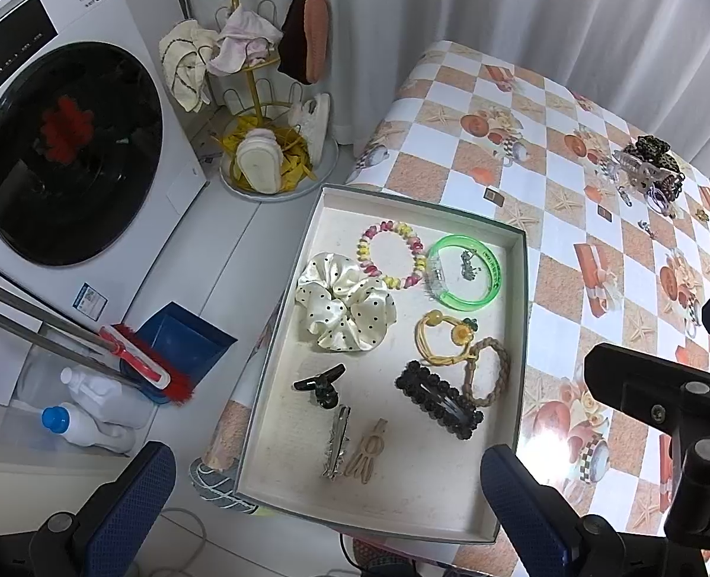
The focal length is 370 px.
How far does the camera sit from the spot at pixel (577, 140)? 18.9 inches
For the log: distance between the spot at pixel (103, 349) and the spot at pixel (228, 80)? 39.3 inches
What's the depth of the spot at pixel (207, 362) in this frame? 34.0 inches
